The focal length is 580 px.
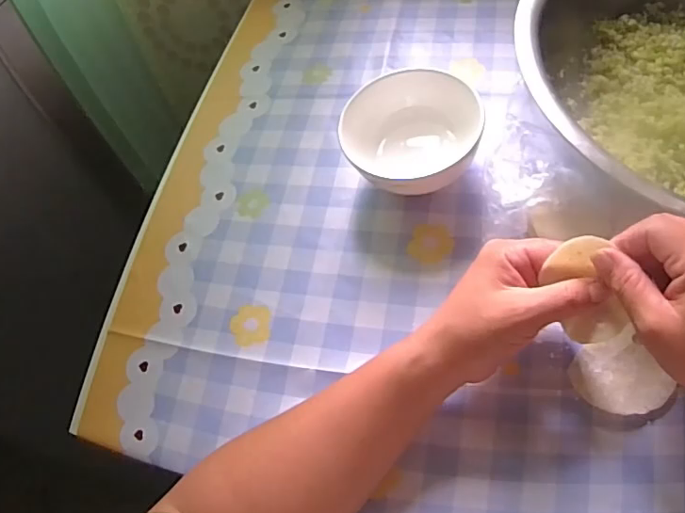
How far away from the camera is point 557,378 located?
1.207ft

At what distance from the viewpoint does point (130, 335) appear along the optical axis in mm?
459

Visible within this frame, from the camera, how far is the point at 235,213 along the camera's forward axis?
0.498 m

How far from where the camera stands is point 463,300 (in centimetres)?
32.8

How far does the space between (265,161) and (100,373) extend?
0.241 m

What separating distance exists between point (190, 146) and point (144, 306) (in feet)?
0.562

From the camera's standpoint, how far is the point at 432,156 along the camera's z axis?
1.448 feet

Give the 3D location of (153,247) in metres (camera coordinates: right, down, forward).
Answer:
(-0.168, -0.003, 0.498)

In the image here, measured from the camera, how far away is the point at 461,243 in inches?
17.13

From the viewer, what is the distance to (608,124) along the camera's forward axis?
44.3 cm

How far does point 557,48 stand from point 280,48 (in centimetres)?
30.3

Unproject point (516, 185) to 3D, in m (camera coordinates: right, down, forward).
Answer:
(0.130, -0.052, 0.416)

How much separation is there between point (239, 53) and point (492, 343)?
44.6cm

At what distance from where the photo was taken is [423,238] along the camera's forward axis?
1.452 feet

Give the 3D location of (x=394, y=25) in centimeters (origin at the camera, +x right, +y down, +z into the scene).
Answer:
(5.2, -24.3, 57.7)

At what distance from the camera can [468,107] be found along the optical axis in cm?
44.6
